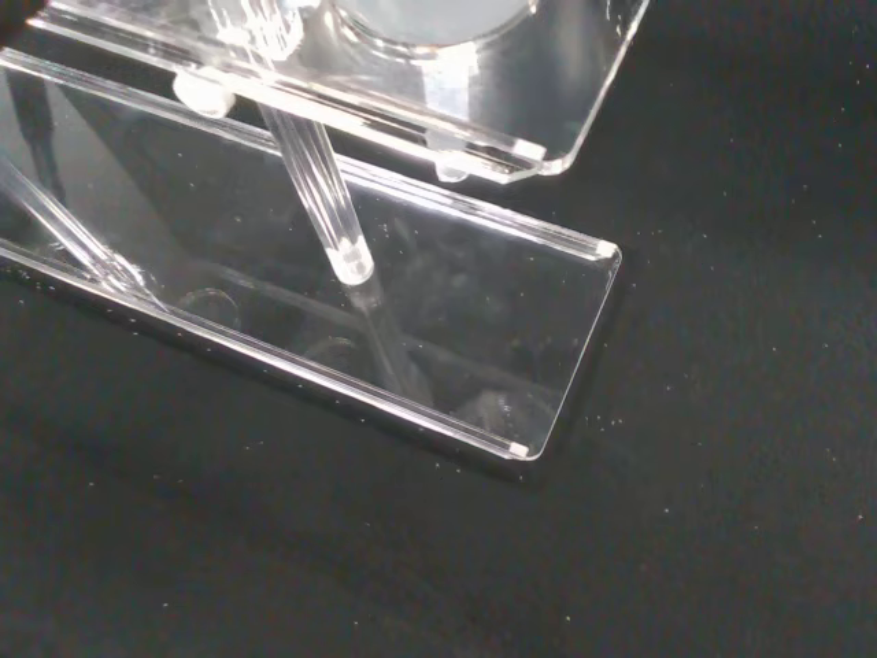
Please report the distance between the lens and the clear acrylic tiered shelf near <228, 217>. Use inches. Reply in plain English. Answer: It's roughly 14.4 inches from the lens.
